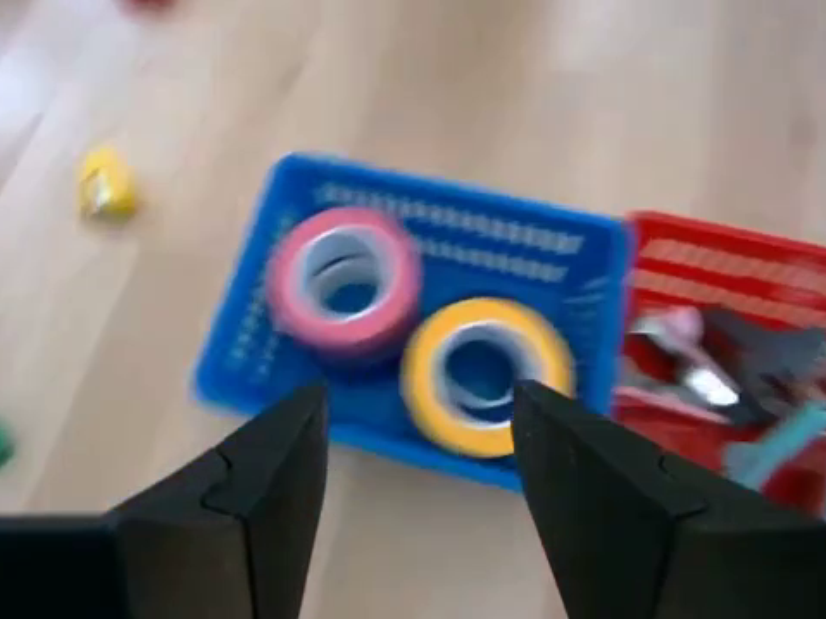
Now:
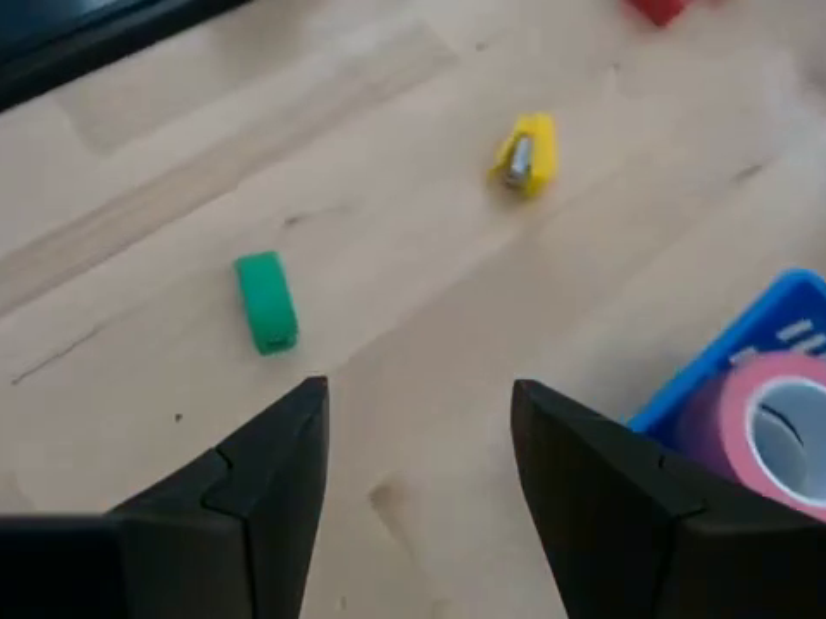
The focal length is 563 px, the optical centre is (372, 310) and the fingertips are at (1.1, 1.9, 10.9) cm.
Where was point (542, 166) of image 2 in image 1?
[117, 186]
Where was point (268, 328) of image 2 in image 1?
out of view
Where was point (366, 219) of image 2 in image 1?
[19, 316]
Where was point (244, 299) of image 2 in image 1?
out of view
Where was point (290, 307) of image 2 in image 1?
out of view
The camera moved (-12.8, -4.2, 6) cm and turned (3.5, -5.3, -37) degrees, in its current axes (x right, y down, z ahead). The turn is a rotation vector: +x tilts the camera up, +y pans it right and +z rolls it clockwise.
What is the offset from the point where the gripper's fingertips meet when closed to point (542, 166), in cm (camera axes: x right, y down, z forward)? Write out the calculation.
Same point in image 1: (117, 186)
Lens distortion: small
Without the rotation = (117, 186) rotated by (-3.5, 5.3, 37) degrees = (286, 116)
Shift in x = 286 - 542 = -256 px
Pixels from centre = 286 - 372 = -86 px
Depth = (focal length × move right - pixels from centre × move ahead) / shift = (563 × (-12.8) - (-86) × 6) / (-256) = (-7206.4 - (-516)) / (-256) = -6690.4 / (-256) = 26.1 cm
Right of the camera = (x - centre x) × depth / focal length = (542 - 372) × 26.1 / 563 = 7.9 cm
Down from the camera = (y - centre y) × depth / focal length = (166 - 310) × 26.1 / 563 = -6.7 cm
From the fingertips = (right, down, depth) - fingertips = (7.9, -6.7, 26.1) - (1.1, 1.9, 10.9) = (6.8, -8.6, 15.2) cm
Between the fingers? no
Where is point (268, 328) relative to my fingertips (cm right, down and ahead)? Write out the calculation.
Same point in image 1: out of view, so can't triangulate
Estimated depth ≈ 20.7 cm
Right of the camera = (x - centre x) × depth / focal length = (268 - 372) × 20.7 / 563 = -3.8 cm
Down from the camera = (y - centre y) × depth / focal length = (328 - 310) × 20.7 / 563 = 0.7 cm
From the fingertips = (right, down, depth) - fingertips = (-3.8, 0.7, 20.7) - (1.1, 1.9, 10.9) = (-4.9, -1.2, 9.8) cm
Between the fingers? no
